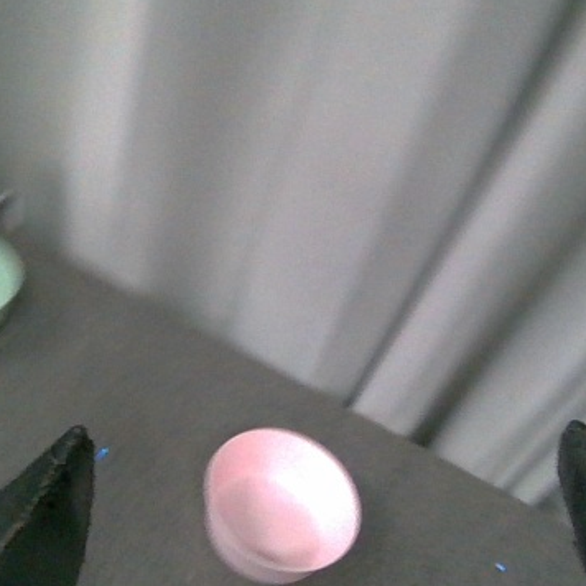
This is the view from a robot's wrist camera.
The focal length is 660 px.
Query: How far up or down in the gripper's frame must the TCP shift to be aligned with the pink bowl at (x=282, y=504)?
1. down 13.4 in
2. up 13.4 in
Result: 1.
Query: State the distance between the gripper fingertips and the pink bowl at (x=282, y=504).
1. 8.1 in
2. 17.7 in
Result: 2.
